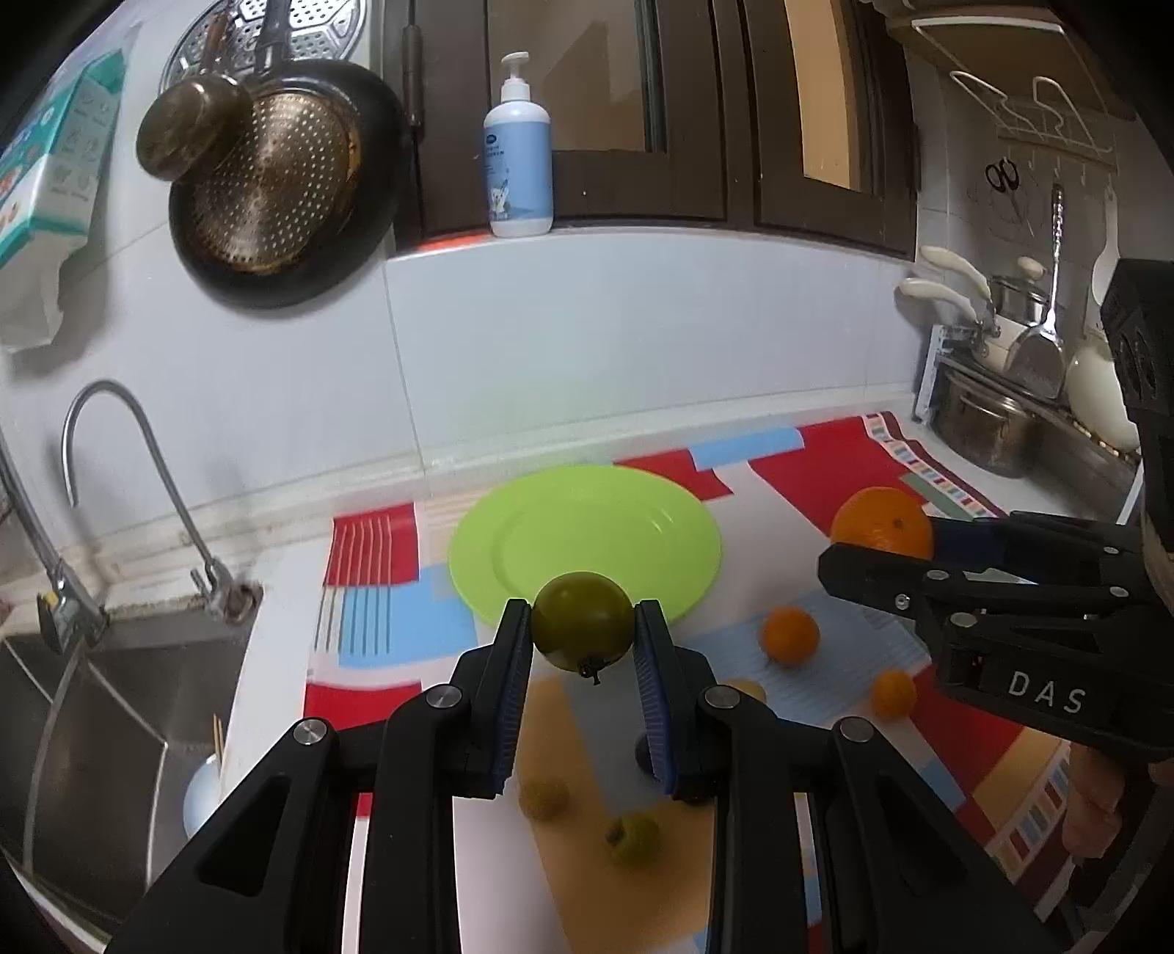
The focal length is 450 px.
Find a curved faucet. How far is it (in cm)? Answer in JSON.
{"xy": [230, 601], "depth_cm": 32.8}
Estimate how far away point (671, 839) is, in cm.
18.1
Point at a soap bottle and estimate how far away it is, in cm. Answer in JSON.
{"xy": [519, 190], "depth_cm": 32.3}
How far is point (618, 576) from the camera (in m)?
0.35
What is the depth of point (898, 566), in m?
0.11
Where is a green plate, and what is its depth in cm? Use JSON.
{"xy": [625, 525], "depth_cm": 39.6}
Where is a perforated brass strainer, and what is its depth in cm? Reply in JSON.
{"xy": [283, 180], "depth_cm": 21.8}
